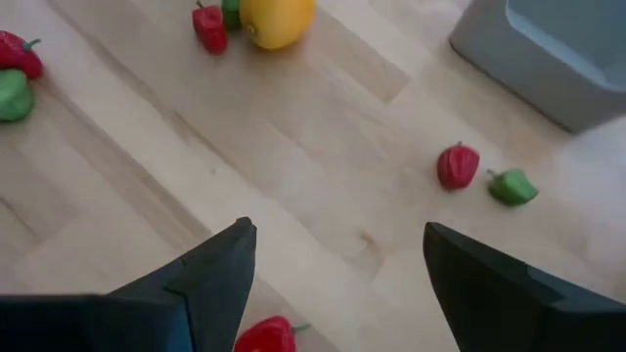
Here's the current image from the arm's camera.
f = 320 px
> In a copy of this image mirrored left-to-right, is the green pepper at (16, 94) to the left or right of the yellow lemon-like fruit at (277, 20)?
Right.
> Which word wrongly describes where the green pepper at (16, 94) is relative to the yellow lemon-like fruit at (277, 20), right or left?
Right.
